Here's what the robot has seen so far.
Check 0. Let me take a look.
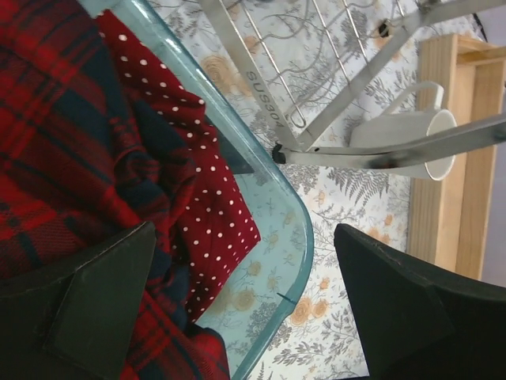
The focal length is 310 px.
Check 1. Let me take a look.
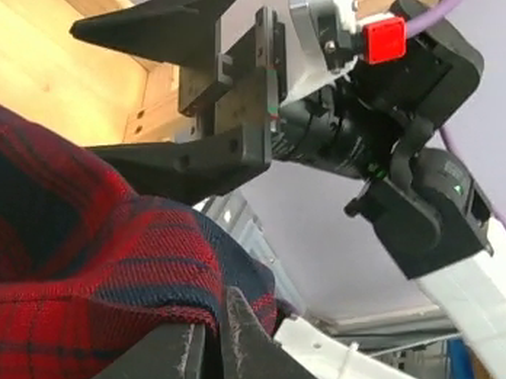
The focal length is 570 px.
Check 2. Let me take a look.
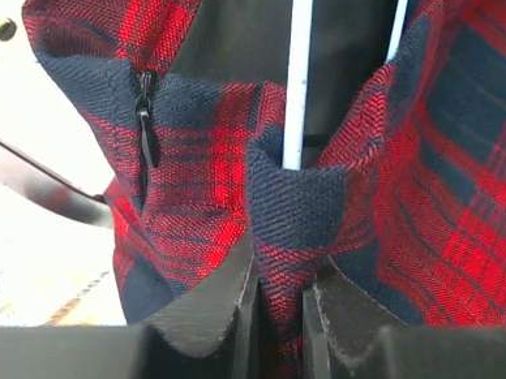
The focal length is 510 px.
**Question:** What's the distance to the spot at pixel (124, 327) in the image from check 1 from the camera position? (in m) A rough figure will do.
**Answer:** Maybe 0.11 metres.

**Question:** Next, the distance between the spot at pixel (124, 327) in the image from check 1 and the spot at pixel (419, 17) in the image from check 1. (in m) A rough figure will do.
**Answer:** About 0.27 metres apart.

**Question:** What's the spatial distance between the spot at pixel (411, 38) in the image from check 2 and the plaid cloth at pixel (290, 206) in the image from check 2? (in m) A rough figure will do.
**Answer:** Estimated: 0.08 metres.

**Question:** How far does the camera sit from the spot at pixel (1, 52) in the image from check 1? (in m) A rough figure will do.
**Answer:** That's 0.52 metres.

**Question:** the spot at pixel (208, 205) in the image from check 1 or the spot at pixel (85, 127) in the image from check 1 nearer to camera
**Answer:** The spot at pixel (85, 127) in the image from check 1 is nearer.

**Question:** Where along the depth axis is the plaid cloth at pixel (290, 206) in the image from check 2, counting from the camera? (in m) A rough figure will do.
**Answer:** Depth: 0.10 metres.

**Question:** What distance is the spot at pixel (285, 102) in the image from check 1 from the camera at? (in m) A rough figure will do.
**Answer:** That's 0.32 metres.

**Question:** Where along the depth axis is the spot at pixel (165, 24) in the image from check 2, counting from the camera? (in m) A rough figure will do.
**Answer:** Around 0.15 metres.

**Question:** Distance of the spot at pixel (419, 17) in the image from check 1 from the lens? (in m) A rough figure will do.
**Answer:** About 0.33 metres from the camera.

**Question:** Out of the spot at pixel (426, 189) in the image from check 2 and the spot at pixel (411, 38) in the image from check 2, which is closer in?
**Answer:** the spot at pixel (411, 38) in the image from check 2

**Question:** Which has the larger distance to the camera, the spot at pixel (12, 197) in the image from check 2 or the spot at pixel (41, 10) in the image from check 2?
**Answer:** The spot at pixel (12, 197) in the image from check 2 sits farther back.

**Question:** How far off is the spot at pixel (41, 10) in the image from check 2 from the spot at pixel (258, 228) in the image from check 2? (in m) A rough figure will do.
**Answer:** My estimate is 0.08 metres.

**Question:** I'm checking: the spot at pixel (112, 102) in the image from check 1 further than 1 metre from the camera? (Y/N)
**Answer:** N

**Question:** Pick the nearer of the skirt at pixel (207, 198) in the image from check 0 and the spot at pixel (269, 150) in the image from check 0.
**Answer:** The nearer one is the skirt at pixel (207, 198) in the image from check 0.

